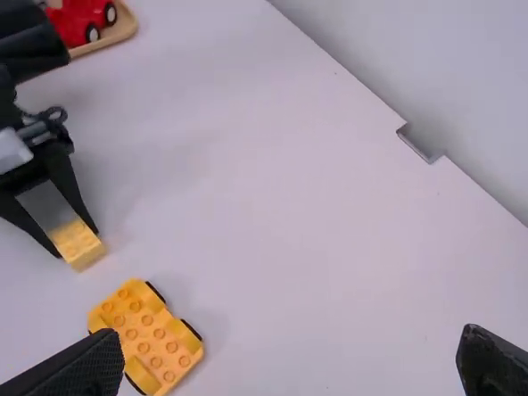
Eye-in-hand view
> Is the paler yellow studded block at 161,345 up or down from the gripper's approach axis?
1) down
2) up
1
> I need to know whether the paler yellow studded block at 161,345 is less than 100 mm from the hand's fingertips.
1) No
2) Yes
1
